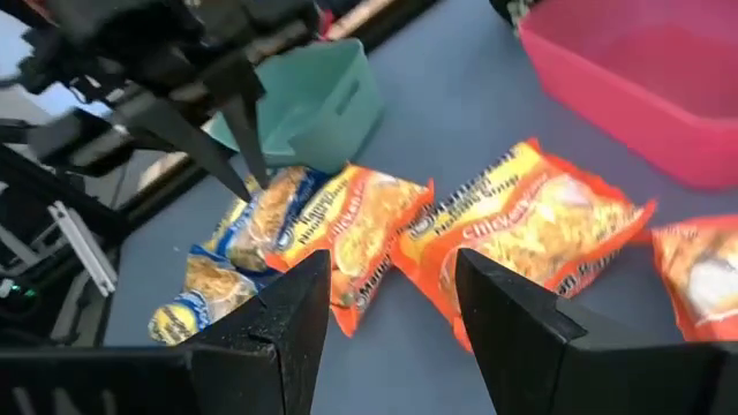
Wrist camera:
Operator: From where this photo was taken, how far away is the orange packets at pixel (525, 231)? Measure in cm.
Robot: Around 22.3 cm.
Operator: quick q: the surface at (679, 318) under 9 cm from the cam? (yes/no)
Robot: No.
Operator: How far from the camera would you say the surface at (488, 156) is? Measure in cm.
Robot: Close to 32.6 cm.
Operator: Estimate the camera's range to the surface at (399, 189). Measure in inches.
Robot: Close to 11.9 in.
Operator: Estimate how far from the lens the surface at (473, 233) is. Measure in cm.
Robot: About 24.0 cm from the camera.
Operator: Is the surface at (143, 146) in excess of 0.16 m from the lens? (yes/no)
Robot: Yes.
